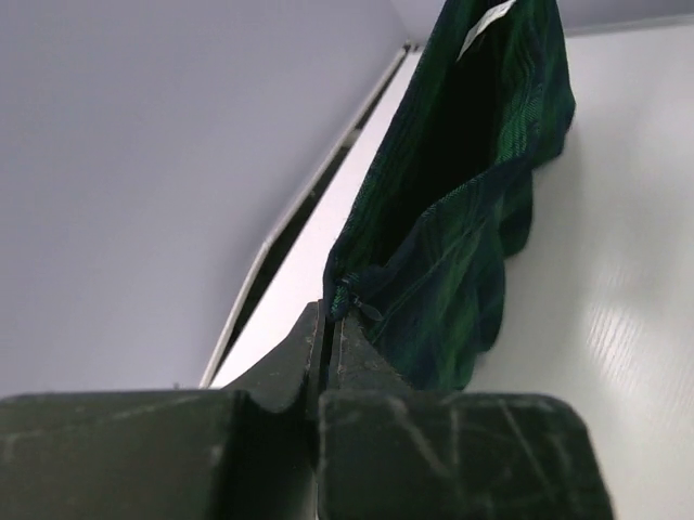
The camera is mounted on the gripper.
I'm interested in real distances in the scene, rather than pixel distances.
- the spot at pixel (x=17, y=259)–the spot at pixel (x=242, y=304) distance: 0.348m
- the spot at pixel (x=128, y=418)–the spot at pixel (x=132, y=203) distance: 0.616m
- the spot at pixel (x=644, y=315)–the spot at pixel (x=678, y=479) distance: 0.158m
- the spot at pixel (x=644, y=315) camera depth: 0.446m
